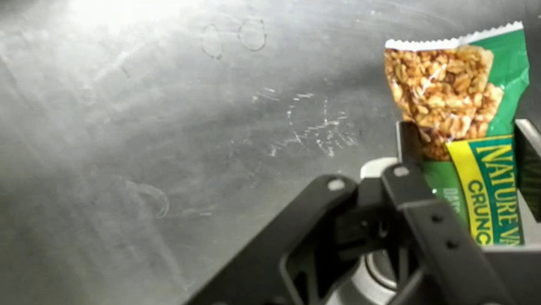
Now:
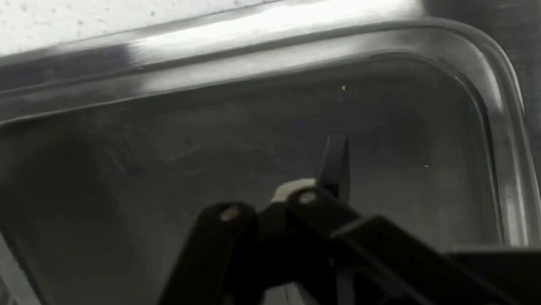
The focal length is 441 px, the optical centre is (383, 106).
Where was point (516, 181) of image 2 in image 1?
out of view
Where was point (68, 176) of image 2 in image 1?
out of view
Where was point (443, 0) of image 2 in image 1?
out of view
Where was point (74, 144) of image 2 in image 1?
out of view
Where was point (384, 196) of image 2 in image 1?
hidden
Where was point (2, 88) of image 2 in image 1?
out of view
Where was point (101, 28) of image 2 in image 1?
out of view
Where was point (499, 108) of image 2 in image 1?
out of view
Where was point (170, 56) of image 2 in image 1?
out of view
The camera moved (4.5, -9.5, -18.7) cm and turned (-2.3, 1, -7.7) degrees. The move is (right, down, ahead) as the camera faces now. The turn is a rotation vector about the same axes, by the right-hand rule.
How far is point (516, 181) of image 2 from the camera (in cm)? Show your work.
Match in image 1: out of view, so can't triangulate
Estimated depth: about 25.9 cm
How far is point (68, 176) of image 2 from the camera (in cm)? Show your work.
Match in image 1: out of view, so can't triangulate
Estimated depth: about 39.2 cm
